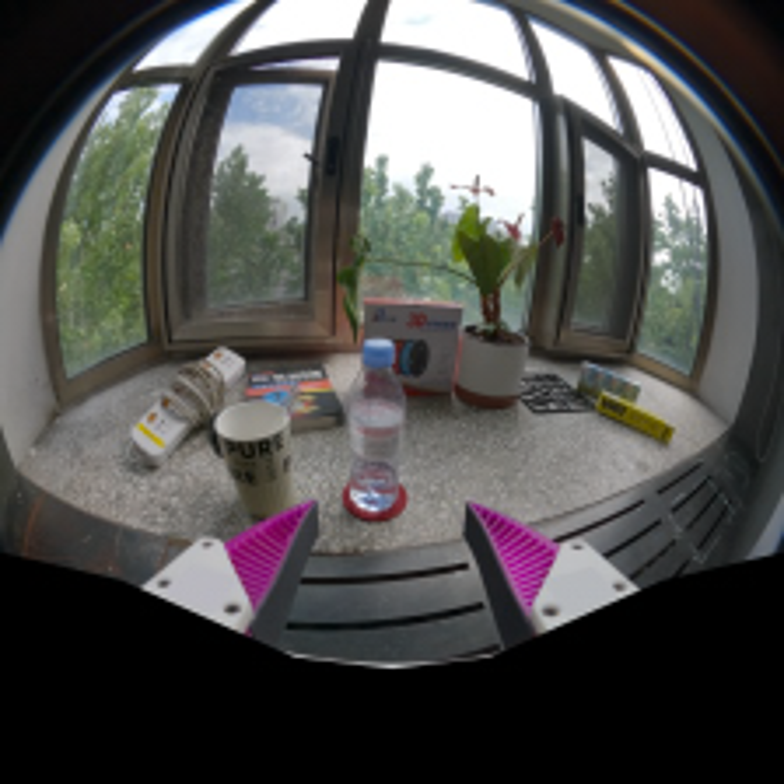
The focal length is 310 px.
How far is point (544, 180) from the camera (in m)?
0.800
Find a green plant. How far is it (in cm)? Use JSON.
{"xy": [491, 257], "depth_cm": 53.7}
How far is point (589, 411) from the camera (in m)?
0.680
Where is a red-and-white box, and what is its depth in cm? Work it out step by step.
Position in the image: (425, 337)
Endpoints: (413, 302), (413, 390)
Apparent size = 390 - 302 = 88 px
Real size ~ 19.5 cm
Depth = focal length * real size / apparent size = 310 * 19.5 / 88 = 68.7 cm
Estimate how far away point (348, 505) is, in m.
0.378
